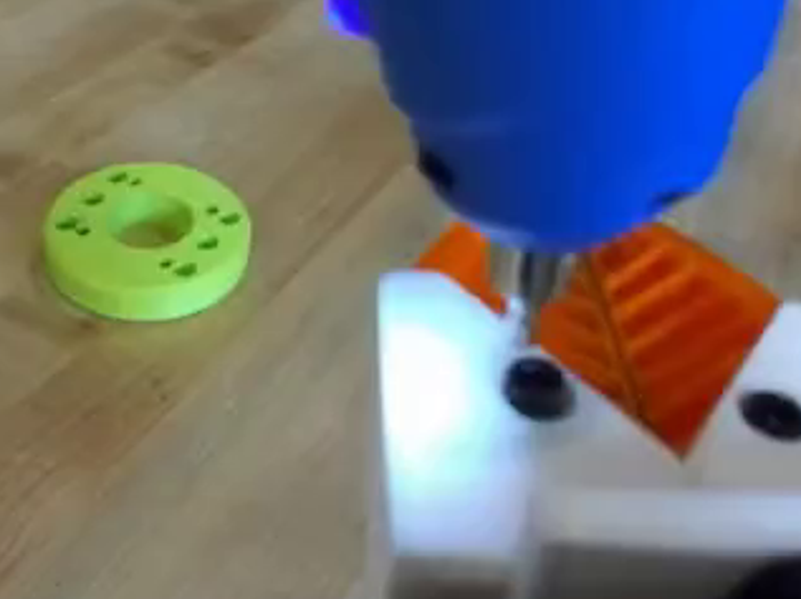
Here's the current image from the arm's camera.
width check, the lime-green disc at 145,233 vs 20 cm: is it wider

No

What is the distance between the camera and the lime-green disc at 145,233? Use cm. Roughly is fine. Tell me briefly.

Roughly 42 cm from the viewpoint.

